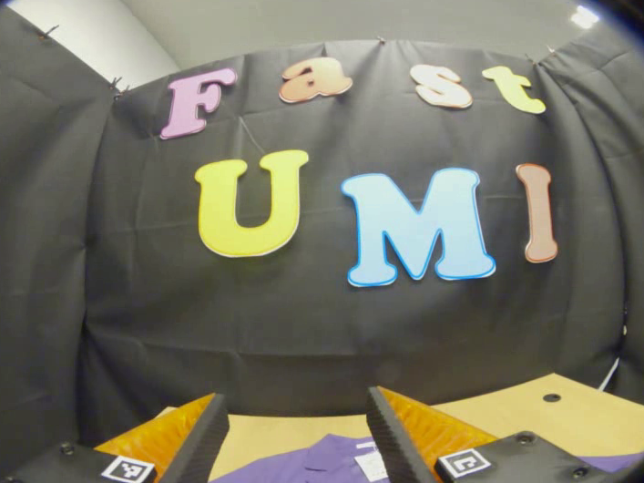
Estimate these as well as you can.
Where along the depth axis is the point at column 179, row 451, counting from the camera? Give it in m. approximately 0.069 m
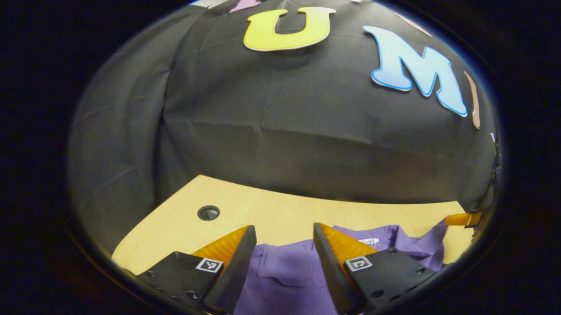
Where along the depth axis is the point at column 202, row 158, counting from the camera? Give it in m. approximately 0.562 m
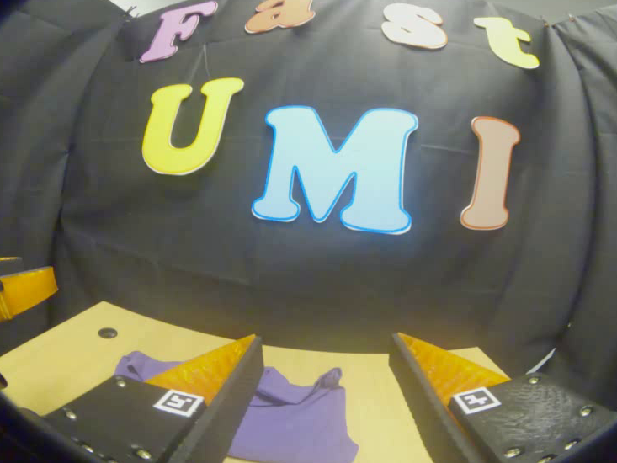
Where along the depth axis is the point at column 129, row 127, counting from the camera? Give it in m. approximately 0.607 m
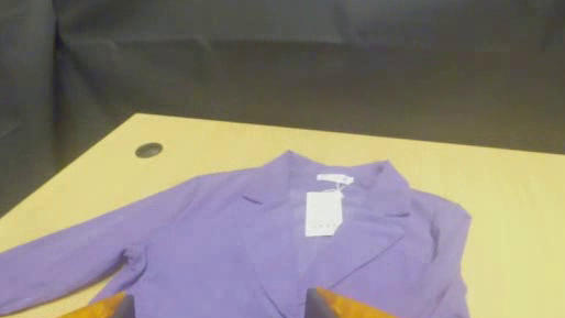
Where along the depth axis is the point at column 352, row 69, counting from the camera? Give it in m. approximately 0.576 m
